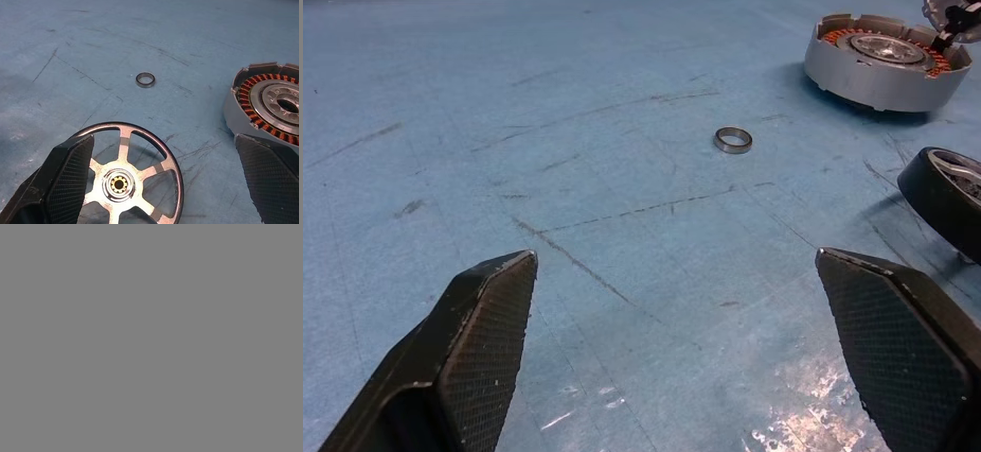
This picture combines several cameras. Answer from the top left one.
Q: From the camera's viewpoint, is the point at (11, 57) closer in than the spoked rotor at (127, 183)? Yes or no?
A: no
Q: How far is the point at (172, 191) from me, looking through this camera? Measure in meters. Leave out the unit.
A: 0.153
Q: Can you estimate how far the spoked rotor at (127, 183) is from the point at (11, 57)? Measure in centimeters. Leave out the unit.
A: 22.2
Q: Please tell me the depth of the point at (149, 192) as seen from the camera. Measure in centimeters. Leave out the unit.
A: 15.2
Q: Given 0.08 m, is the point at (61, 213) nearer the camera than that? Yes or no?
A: yes
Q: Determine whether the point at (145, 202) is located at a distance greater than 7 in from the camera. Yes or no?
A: no
